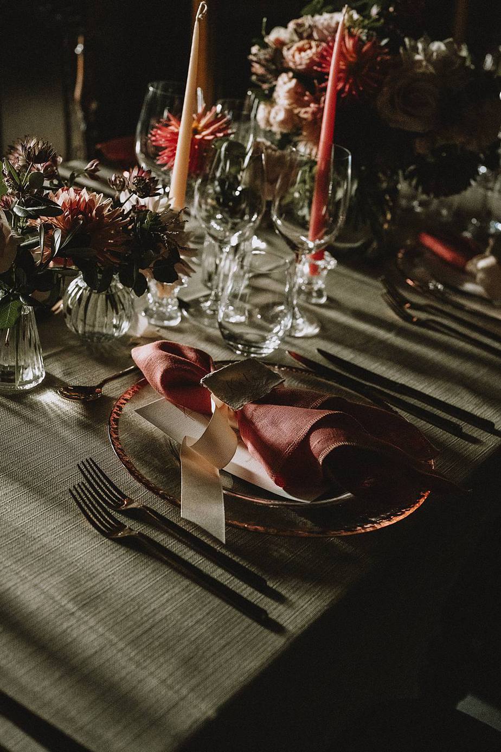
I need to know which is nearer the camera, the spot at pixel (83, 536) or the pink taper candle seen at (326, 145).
The spot at pixel (83, 536) is nearer the lens.
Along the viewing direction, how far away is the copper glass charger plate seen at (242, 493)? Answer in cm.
Roughly 92.1 cm from the viewpoint.
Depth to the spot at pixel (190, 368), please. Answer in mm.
About 1007 mm from the camera.
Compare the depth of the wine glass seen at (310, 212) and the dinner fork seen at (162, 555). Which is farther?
The wine glass is farther.
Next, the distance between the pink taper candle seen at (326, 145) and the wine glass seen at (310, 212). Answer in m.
About 0.079 m apart.
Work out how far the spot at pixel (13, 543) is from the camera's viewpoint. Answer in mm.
The depth is 855 mm.
